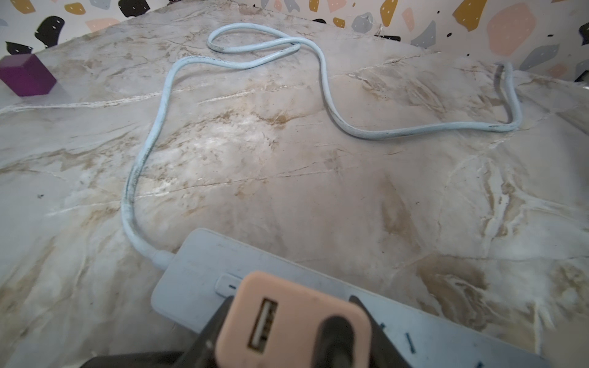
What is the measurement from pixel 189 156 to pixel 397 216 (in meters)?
0.185

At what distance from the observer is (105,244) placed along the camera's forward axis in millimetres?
141

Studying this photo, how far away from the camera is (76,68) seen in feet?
0.880

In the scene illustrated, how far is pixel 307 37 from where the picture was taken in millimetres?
347

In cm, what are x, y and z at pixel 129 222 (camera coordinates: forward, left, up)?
(15.1, 11.8, -2.1)

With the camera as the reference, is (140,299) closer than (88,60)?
Yes

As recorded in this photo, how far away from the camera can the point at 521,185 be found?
18.5cm

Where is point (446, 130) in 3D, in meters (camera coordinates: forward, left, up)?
(0.222, -0.168, 0.062)

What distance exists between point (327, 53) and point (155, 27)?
297 mm

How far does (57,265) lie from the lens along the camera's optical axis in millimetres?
133

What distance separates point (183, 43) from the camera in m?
0.319

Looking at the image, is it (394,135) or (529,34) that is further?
(529,34)

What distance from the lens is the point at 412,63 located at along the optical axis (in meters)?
0.309

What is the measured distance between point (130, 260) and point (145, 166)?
8.0cm

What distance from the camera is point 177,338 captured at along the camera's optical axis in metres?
0.113

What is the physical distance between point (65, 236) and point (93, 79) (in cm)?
21.5

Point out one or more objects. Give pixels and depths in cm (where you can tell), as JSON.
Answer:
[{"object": "marble floor", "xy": [287, 178], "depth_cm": 17.8}, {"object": "pink adapter", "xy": [296, 318]}, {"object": "pale power strip", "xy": [197, 264]}]

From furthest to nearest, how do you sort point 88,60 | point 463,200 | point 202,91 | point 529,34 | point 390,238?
point 529,34, point 88,60, point 202,91, point 463,200, point 390,238
